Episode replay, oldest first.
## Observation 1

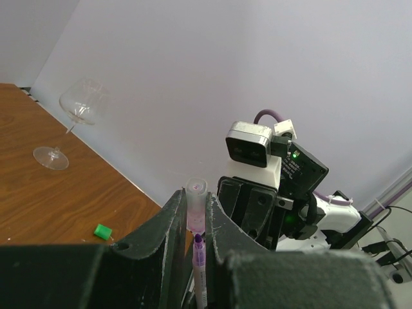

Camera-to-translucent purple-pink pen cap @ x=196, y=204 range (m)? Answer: 0.142 meters
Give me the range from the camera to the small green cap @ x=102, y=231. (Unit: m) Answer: 0.515 meters
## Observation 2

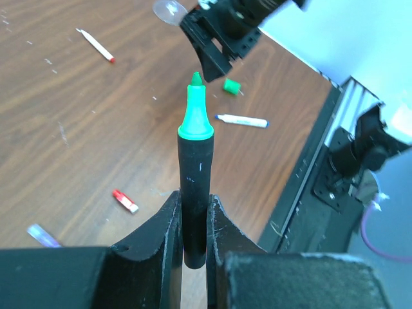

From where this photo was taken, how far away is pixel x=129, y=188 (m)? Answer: 0.370 meters
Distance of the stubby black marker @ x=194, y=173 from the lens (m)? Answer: 0.113 meters
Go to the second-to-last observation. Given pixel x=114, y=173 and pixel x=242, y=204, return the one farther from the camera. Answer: pixel x=114, y=173
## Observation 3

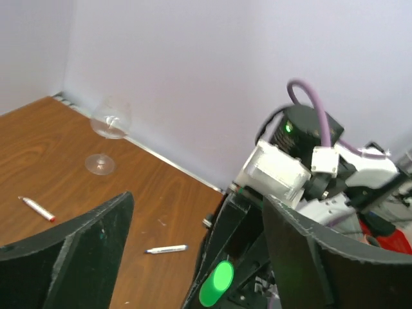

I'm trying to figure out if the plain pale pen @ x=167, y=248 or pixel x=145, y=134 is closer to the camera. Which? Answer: the plain pale pen @ x=167, y=248
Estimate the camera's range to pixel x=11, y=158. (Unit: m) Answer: 0.608 meters
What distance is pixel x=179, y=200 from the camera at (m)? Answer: 0.758 meters
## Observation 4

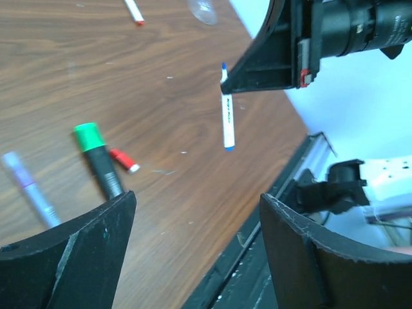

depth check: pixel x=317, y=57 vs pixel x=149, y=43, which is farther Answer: pixel x=149, y=43
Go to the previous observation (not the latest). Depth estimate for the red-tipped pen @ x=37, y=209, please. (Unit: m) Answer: 0.546 meters
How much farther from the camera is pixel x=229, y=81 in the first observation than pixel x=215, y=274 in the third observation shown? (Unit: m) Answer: 0.518 meters
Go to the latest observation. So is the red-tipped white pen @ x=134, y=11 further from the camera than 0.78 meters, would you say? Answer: no
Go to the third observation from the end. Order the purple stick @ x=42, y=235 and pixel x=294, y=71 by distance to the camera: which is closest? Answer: the purple stick @ x=42, y=235
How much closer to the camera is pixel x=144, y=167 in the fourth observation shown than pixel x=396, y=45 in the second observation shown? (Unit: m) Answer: 0.212 meters
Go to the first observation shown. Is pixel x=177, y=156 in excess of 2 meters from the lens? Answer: no
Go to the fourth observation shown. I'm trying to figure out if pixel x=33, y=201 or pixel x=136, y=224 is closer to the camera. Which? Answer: pixel x=33, y=201
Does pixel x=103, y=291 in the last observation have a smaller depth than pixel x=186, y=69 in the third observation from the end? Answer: yes
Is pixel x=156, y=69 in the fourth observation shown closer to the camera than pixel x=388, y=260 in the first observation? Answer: yes
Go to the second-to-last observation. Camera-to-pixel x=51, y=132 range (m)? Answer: 0.721 meters
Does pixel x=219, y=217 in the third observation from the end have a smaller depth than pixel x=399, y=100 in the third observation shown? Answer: yes
